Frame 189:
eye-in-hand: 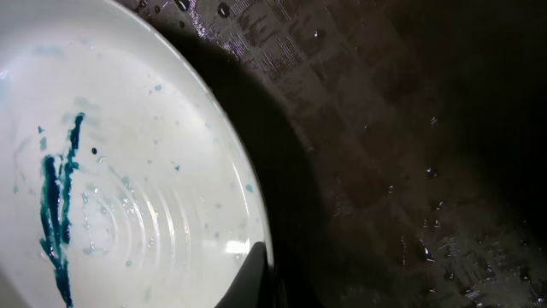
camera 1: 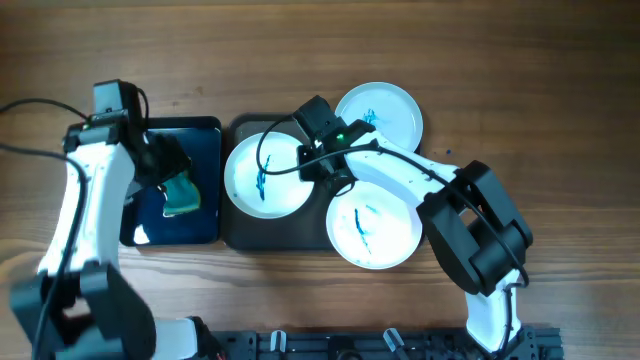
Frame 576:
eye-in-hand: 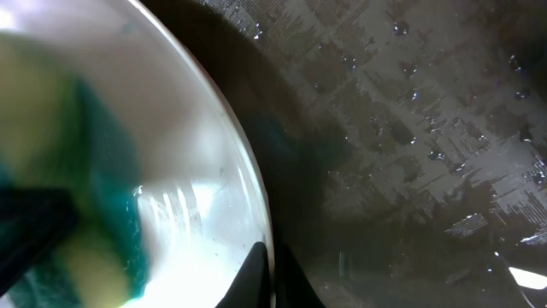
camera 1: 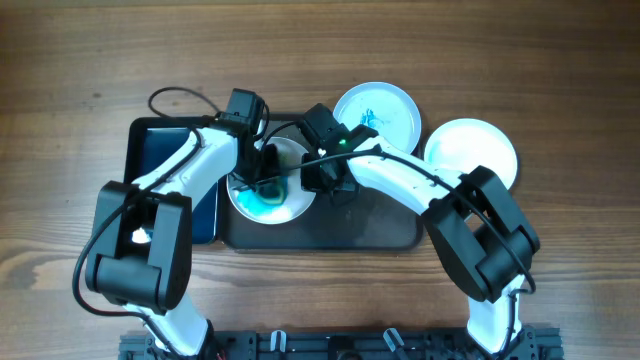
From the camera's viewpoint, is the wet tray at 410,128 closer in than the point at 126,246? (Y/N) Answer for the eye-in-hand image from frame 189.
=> Y
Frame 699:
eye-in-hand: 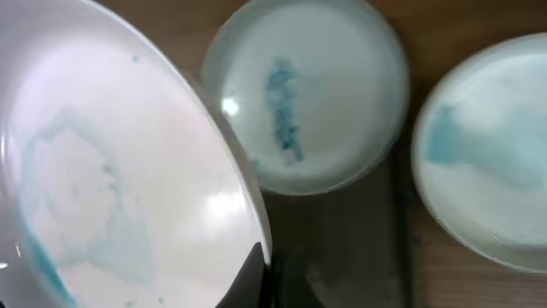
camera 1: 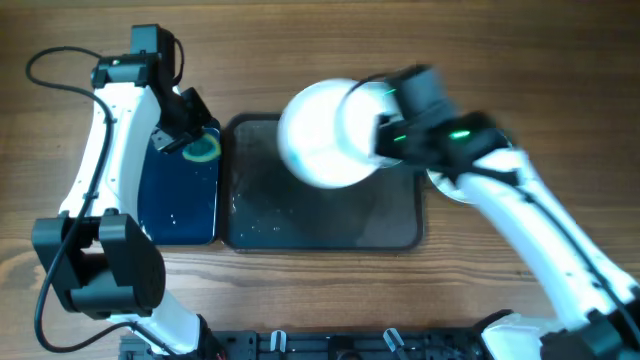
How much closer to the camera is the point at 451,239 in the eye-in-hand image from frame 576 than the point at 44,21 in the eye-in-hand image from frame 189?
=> 24 mm
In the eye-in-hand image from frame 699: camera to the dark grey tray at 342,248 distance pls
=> 269 mm
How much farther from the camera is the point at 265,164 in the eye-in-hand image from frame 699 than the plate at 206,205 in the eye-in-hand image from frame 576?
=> 188 mm
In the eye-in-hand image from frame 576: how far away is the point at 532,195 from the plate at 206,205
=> 97 mm
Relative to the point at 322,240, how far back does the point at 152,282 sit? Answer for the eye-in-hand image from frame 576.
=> 28 mm
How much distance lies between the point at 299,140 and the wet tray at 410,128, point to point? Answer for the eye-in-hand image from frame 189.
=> 34 mm
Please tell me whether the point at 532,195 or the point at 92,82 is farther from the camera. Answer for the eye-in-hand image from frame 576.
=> The point at 92,82
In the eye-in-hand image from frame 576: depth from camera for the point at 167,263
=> 116 mm
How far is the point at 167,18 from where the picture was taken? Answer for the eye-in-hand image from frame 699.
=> 329 mm
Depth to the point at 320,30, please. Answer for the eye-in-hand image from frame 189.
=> 84 mm
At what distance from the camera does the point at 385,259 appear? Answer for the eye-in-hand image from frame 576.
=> 89 mm
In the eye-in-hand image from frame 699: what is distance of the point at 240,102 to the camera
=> 298 mm
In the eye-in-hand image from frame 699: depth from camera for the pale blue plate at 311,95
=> 279 mm
